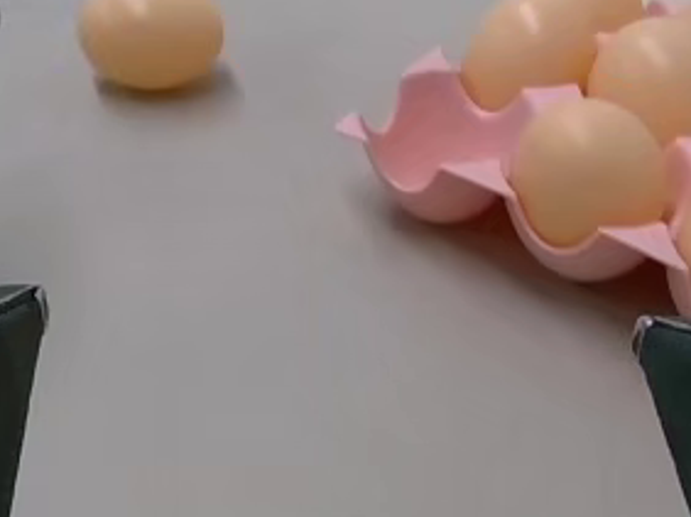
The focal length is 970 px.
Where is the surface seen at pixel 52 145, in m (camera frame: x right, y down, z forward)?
(-0.099, -0.038, 0.322)

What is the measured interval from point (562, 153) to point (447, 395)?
0.070 meters

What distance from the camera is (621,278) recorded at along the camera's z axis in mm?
287

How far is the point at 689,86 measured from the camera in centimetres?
28.3

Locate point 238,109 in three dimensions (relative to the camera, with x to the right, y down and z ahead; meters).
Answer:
(-0.038, -0.053, 0.345)

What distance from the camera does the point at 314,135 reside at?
33.4 centimetres

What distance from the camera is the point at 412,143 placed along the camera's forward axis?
12.01 inches

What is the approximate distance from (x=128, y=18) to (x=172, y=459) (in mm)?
163

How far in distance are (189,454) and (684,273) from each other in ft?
0.414

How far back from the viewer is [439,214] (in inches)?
11.08

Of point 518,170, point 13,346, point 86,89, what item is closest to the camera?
point 13,346

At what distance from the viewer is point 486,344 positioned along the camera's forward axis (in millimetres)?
262

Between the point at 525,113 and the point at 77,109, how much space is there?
0.157 m

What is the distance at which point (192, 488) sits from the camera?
0.716 feet

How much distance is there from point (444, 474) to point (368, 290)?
6.5 cm

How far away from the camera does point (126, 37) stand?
32.1 cm

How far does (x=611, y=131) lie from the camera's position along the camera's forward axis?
0.848 feet

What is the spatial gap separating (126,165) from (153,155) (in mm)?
10

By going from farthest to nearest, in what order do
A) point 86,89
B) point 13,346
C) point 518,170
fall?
1. point 86,89
2. point 518,170
3. point 13,346

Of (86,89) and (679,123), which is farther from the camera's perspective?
(86,89)

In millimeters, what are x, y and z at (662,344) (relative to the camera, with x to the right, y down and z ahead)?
(32, 9, 100)

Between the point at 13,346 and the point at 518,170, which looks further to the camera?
the point at 518,170
